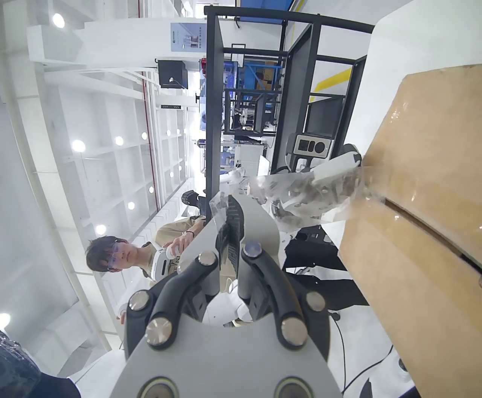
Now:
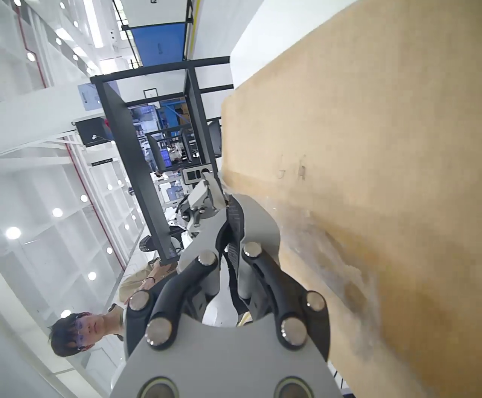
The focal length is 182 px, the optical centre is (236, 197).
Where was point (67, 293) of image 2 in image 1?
[108, 210]
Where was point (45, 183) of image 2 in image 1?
[117, 111]
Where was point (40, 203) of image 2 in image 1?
[108, 127]
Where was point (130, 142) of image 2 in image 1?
[216, 92]
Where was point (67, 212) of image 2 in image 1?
[127, 143]
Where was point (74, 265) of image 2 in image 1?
[120, 190]
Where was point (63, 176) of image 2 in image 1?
[132, 109]
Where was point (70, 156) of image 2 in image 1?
[144, 93]
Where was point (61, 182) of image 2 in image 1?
[130, 115]
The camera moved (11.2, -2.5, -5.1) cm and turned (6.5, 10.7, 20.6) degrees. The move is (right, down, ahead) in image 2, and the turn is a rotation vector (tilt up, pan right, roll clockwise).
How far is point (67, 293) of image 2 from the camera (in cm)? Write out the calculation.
Same point in image 1: (108, 210)
Lens distortion: too large to triangulate
Estimated depth ≈ 312.6 cm
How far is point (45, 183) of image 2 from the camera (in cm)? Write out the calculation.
Same point in image 1: (117, 111)
Lens distortion: too large to triangulate
Estimated depth ≈ 336.9 cm
